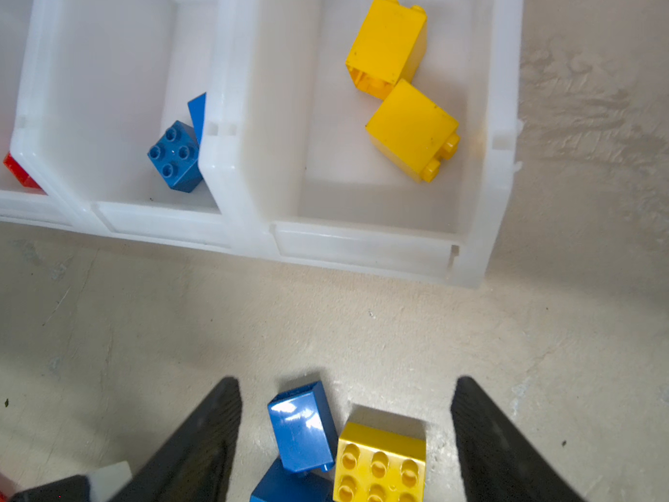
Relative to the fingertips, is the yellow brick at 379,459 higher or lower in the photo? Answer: Lower.
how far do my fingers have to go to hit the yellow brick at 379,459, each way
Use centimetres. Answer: 1.9 centimeters to the right, 10.3 centimeters down, 4.0 centimeters forward.
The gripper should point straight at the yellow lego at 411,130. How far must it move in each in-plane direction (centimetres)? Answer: 3.6 centimeters to the right, 4.7 centimeters up.
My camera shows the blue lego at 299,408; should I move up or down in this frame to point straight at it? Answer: Down.
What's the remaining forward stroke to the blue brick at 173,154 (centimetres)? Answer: 15.3 centimeters.
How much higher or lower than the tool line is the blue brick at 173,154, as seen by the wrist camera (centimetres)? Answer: 2.2 centimeters up.
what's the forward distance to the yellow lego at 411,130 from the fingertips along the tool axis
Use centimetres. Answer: 10.9 centimeters.
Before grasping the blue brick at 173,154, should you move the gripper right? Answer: No.
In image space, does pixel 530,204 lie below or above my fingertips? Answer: Above.
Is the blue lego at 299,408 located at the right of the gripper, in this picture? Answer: No.
